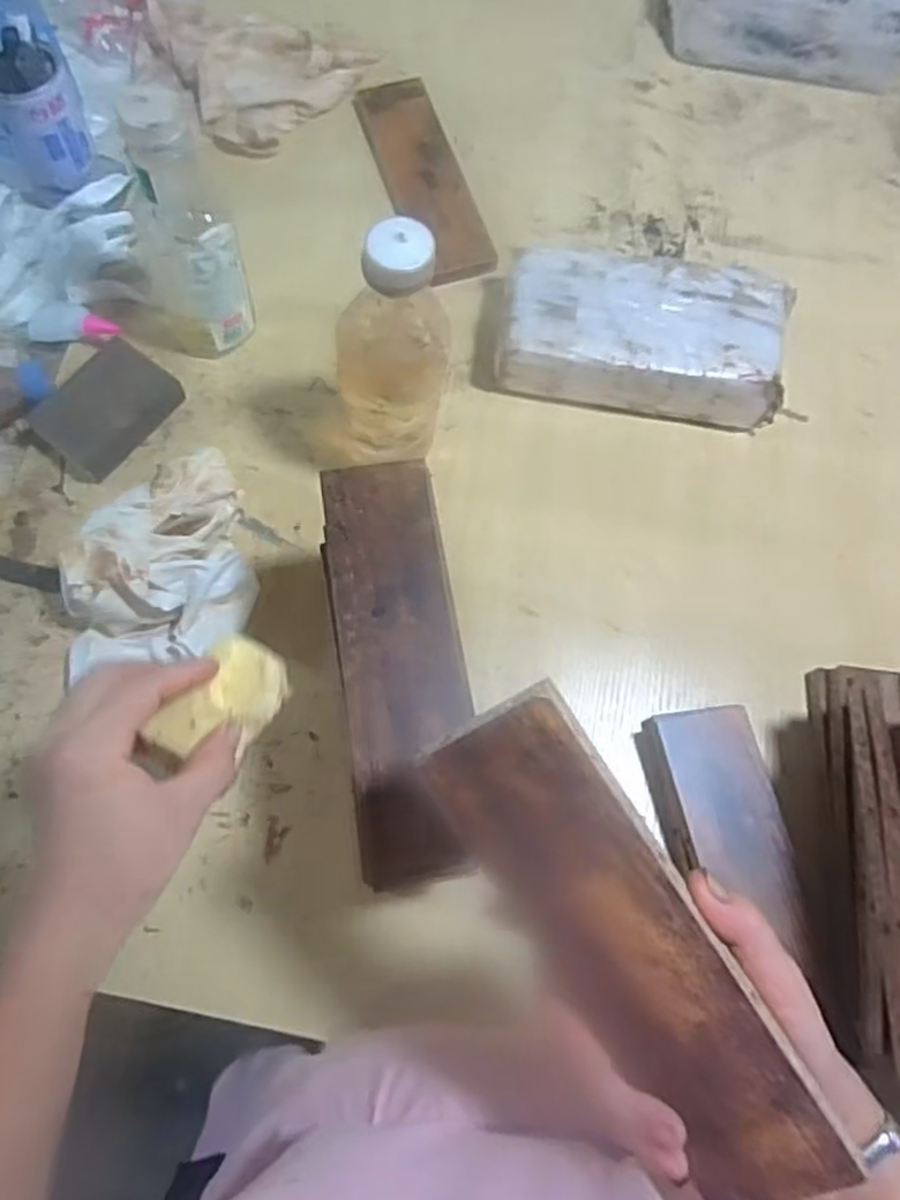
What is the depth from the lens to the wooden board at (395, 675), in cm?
41.8
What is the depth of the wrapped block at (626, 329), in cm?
61.5
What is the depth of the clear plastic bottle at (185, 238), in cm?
55.6
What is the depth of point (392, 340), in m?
0.49
